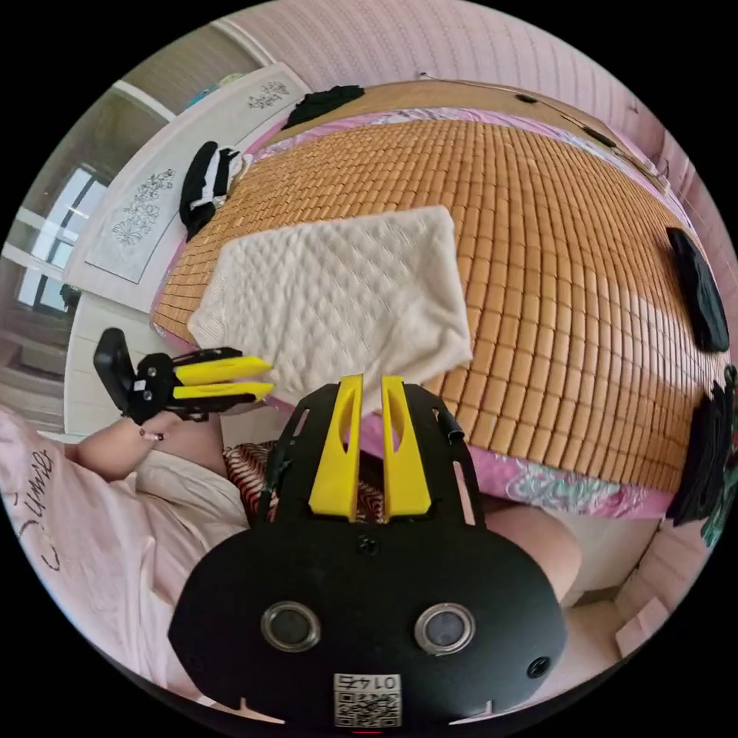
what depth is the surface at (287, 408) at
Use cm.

35.0

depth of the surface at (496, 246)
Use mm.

267

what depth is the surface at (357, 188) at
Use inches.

14.6

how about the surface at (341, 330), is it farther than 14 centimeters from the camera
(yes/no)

yes

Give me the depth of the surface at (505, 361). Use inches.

9.7

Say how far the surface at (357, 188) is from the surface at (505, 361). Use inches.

18.2

